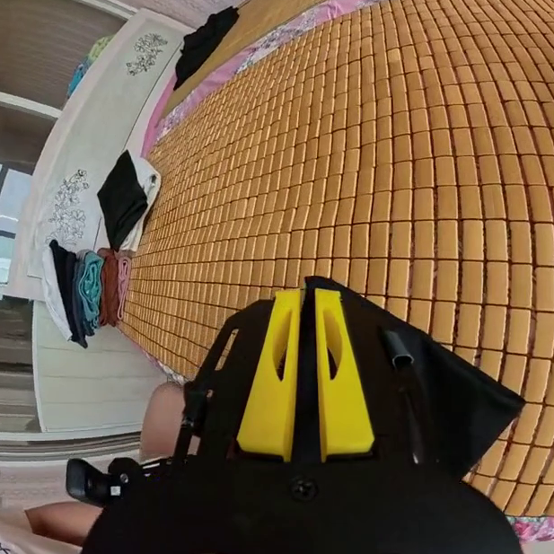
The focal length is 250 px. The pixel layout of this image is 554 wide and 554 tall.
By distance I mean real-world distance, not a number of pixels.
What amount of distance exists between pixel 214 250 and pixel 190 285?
9.2 centimetres

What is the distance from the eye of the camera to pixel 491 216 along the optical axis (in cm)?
16.4

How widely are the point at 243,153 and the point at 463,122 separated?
0.37m

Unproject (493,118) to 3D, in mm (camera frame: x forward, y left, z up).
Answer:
(167, -217, 172)

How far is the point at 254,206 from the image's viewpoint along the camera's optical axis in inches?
15.63

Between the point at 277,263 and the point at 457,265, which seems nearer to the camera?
the point at 457,265

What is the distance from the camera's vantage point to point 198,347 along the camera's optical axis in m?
0.42

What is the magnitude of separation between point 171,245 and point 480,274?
58.5cm

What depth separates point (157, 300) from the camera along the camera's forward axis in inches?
22.74

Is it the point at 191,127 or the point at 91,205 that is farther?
the point at 91,205

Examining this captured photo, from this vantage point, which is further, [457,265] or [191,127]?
[191,127]

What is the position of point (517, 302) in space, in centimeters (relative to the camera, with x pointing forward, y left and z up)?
(14.1, -19.1, -1.7)

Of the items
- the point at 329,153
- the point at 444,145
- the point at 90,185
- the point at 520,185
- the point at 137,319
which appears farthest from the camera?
the point at 90,185

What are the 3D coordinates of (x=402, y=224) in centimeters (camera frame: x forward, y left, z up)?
(22.2, -12.1, 5.2)

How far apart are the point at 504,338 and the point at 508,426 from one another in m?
0.08

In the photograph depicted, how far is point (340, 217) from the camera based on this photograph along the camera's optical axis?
0.900 ft

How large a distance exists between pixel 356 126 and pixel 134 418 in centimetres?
178.1

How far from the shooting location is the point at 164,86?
111.3 centimetres

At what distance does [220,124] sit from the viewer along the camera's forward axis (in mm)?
552

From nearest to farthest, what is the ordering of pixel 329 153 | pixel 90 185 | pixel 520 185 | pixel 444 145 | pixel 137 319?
pixel 520 185, pixel 444 145, pixel 329 153, pixel 137 319, pixel 90 185

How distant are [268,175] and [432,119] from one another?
10.00 inches

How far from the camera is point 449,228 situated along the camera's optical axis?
0.19 m

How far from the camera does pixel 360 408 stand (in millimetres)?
61
